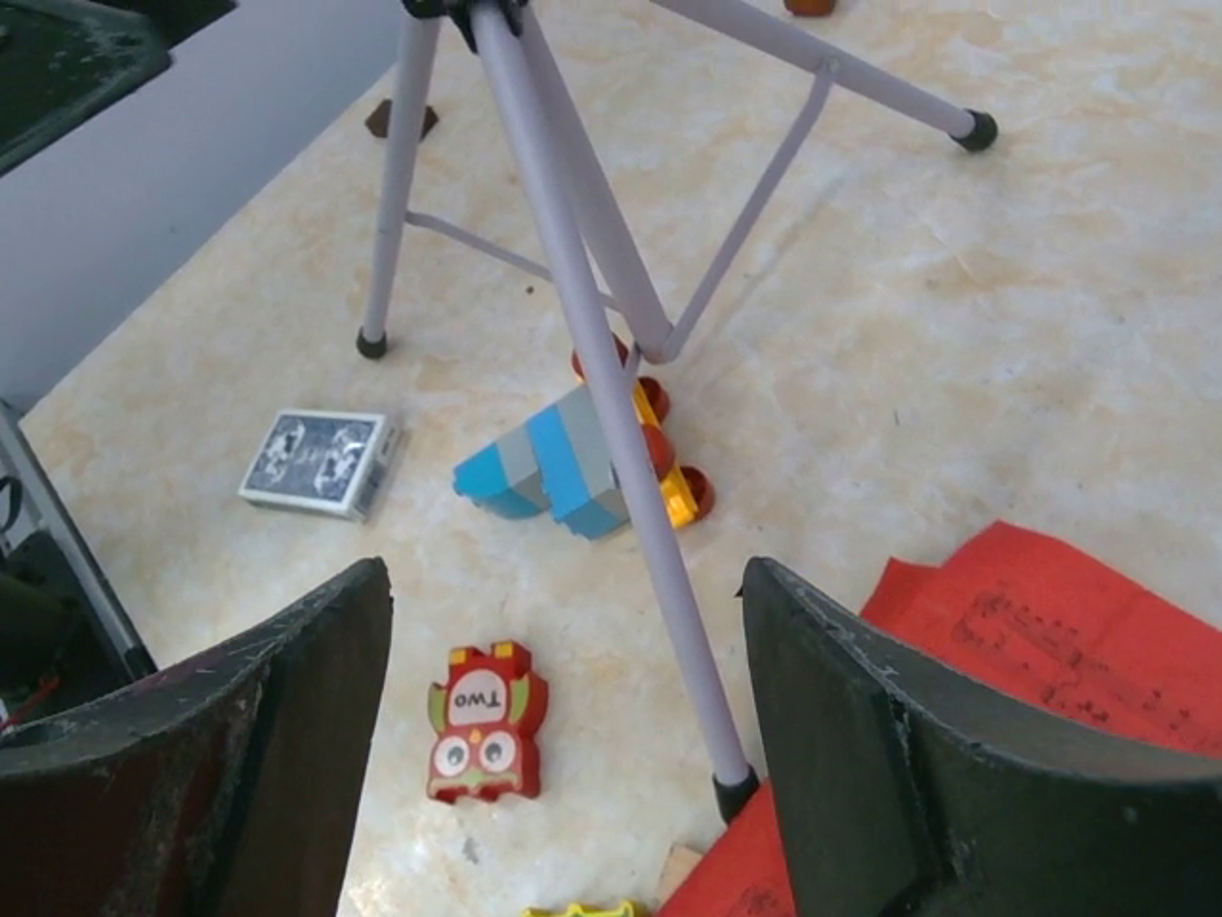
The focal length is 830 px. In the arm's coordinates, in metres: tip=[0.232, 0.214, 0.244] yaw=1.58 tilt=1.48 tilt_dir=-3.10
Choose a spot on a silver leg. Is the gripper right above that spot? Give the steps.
Silver leg: at (417, 48)
Spot straight below the gripper: (773, 825)
Offset right in the picture ≈ -0.068 m
Offset up in the picture ≈ 0.234 m
Picture right, in the arm's axes = (cos(yaw), sin(yaw)) = (cos(1.58), sin(1.58)) = (-0.009, 1.000)
Picture up, in the arm's axes = (-sin(yaw), cos(yaw)) = (-1.000, -0.009)
Move = offset right × picture right + offset up × picture up = -0.068 × (-0.009, 1.000) + 0.234 × (-1.000, -0.009) = (-0.233, -0.070) m
Target = tip + move = (0.232, 0.214) + (-0.233, -0.070) = (-0.001, 0.144) m
Distance to move = √((-0.233)² + (-0.070)²) = 0.243 m
Lined up (within 0.02 m)? 0.243 ≥ 0.02, so no
